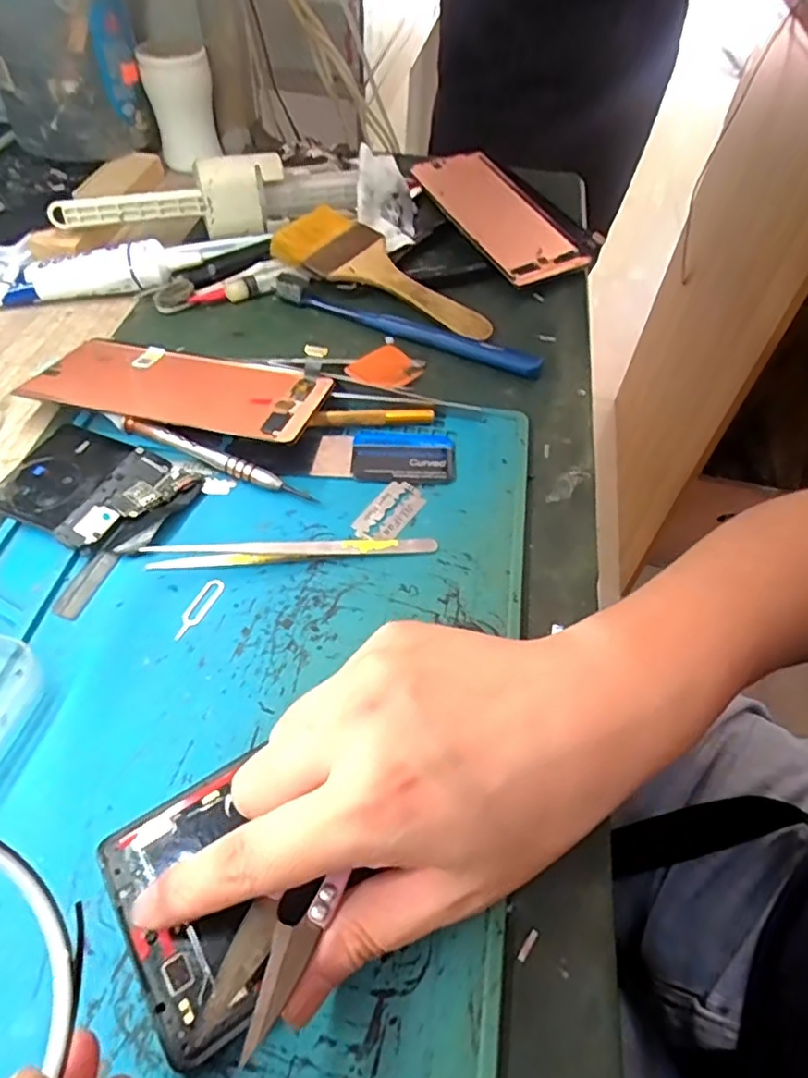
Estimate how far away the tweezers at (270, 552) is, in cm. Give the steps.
Edge pixels: (151, 561), (438, 544)
True size across the line of sight ≈ 13.6 cm
Size in the image = √((438 - 151)² + (561 - 544)²) = 288 px
Focal length ≈ 630 px
Distance from the camera = focal length × true size / size in the image = 630 × 13.6 / 288 = 29.8 cm
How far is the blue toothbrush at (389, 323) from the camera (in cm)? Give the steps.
Edge pixels: (277, 283), (540, 373)
True size across the line of sight ≈ 18.0 cm
Size in the image = √((540 - 277)² + (373 - 283)²) = 278 px
Distance from the camera = focal length × true size / size in the image = 630 × 18.0 / 278 = 40.8 cm
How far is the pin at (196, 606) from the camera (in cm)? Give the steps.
Edge pixels: (219, 580), (175, 640)
True size across the line of sight ≈ 3.3 cm
Size in the image = √((219 - 175)² + (640 - 580)²) = 74 px
Distance from the camera = focal length × true size / size in the image = 630 × 3.3 / 74 = 28.1 cm
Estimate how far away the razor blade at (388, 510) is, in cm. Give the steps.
Edge pixels: (407, 483), (358, 537)
True size across the line of sight ≈ 3.7 cm
Size in the image = √((407 - 358)² + (537 - 483)²) = 73 px
Distance from the camera = focal length × true size / size in the image = 630 × 3.7 / 73 = 31.9 cm
